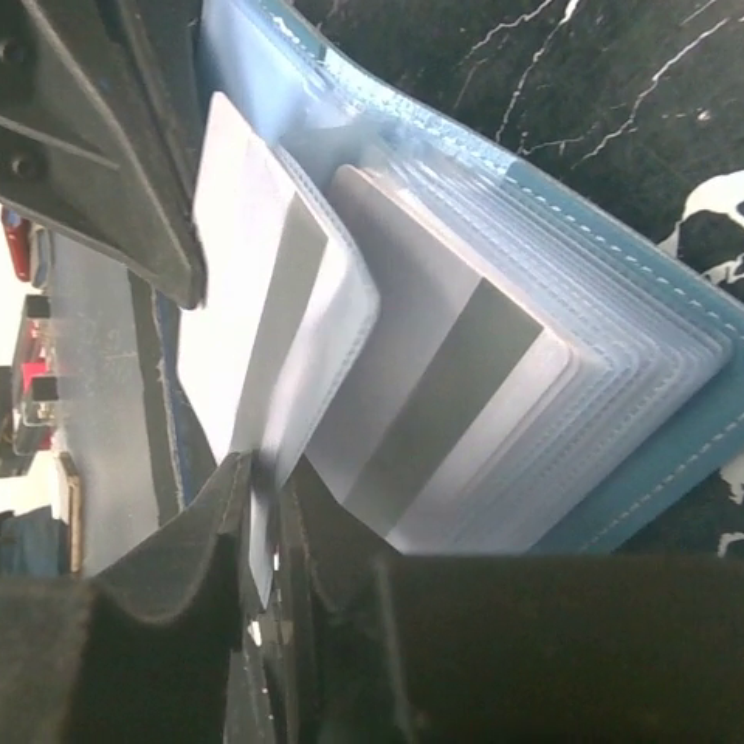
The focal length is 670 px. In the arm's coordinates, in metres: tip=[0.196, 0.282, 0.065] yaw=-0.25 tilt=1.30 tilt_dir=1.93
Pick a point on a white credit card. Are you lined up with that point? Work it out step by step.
White credit card: at (278, 329)
Going straight down, the gripper lands at: (453, 454)
Gap right in the image ≈ 0.024 m (measured parallel to the ground, though from here the point appears left of the landing spot)
Gap up in the image ≈ 0.027 m
Image right, in the arm's axes = (cos(yaw), sin(yaw)) = (cos(-0.25), sin(-0.25)) = (0.969, -0.247)
Image up, in the arm's axes = (-sin(yaw), cos(yaw)) = (0.247, 0.969)
Move = gap right × image right + gap up × image up = 0.024 × (0.969, -0.247) + 0.027 × (0.247, 0.969) = (0.030, 0.020) m
Target = tip + move = (0.196, 0.282) + (0.030, 0.020) = (0.226, 0.302) m
Length of the move = √(0.030² + 0.020²) = 0.036 m
Lined up (within 0.02 m)? 0.036 ≥ 0.02, so no
